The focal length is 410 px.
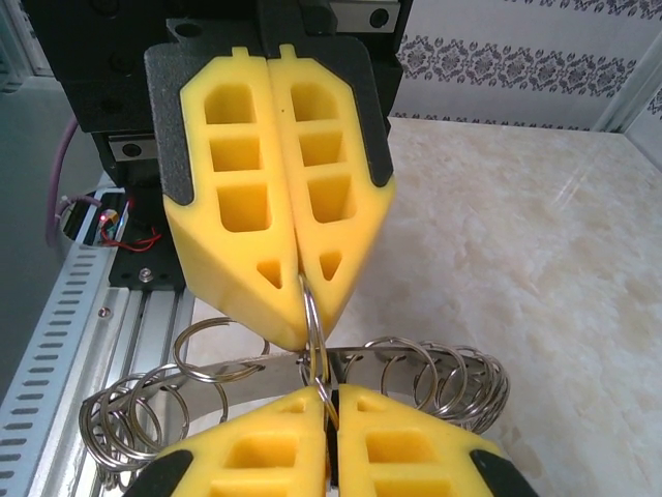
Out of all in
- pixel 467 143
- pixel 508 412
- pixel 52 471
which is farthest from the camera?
pixel 467 143

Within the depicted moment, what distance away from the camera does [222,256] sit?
0.080 metres

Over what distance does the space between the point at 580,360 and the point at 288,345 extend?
16.18 inches

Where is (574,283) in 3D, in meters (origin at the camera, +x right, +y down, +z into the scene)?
(0.283, 0.035, 0.469)

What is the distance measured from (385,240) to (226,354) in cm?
22.1

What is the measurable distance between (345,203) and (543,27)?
2.421 ft

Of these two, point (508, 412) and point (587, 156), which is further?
point (587, 156)

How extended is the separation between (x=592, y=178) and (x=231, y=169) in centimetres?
68.6

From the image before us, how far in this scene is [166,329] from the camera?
0.366 meters

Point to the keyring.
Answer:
(414, 379)

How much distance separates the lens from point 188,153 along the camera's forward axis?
3.29 inches

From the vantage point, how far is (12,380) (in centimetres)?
31.9

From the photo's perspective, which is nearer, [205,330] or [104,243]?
[205,330]

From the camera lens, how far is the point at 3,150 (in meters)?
0.489

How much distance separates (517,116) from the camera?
2.518 ft

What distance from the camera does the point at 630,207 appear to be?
1.917 ft

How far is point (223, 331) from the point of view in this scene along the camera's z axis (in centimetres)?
37.1

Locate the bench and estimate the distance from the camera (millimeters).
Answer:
(517, 228), 520 millimeters

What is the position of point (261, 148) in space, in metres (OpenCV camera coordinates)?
(-0.015, -0.022, 0.087)
